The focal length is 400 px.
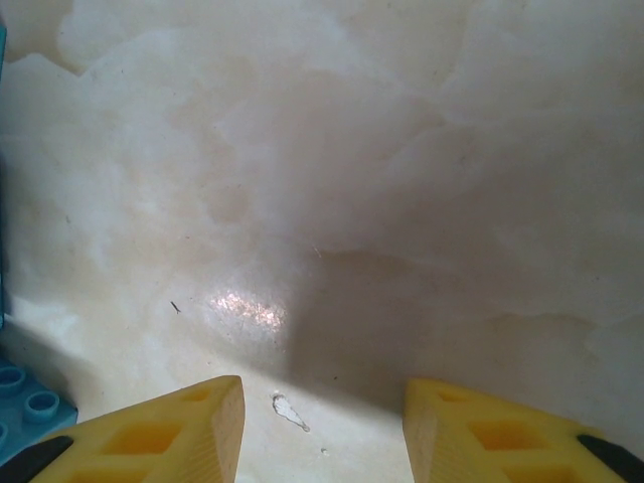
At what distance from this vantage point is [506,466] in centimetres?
5.7

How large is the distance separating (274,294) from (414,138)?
0.049 m

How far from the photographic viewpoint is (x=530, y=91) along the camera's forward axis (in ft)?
0.233

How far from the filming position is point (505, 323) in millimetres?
81

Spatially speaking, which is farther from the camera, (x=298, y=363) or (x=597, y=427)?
(x=298, y=363)

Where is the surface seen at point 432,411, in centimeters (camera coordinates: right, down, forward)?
(2.0, 3.1, 7.3)

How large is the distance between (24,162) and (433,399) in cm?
13.1

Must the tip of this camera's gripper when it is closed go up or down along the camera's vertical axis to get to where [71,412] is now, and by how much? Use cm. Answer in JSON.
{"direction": "down", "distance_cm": 2.1}

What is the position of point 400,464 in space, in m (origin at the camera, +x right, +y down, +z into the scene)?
(0.019, 0.054, 0.096)

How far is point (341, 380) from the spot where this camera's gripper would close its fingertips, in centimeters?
0.6

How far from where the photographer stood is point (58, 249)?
0.398 feet

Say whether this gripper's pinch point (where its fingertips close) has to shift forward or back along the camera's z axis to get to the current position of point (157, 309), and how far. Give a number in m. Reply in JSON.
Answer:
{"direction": "forward", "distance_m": 0.019}

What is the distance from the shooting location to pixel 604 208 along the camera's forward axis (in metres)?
0.071

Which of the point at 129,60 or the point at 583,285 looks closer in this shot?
the point at 583,285

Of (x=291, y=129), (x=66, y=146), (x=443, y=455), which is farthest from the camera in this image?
(x=66, y=146)

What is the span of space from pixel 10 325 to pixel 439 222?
0.149m

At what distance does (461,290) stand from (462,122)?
3.4cm

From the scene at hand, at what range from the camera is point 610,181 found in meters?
0.070

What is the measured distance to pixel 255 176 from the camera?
9.3 cm

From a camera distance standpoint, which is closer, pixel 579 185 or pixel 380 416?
pixel 579 185

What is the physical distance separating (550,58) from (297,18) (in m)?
0.050

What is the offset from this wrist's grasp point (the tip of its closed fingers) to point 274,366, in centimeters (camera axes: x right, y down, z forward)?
(-1.3, -0.4, 1.0)

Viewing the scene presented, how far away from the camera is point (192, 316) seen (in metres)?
0.109

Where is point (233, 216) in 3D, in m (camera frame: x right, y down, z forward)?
(-0.022, -0.007, 0.098)

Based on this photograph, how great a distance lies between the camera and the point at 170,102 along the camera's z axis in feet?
0.318

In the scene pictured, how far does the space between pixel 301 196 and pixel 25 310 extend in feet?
0.362

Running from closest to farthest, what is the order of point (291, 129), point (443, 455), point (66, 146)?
point (443, 455), point (291, 129), point (66, 146)
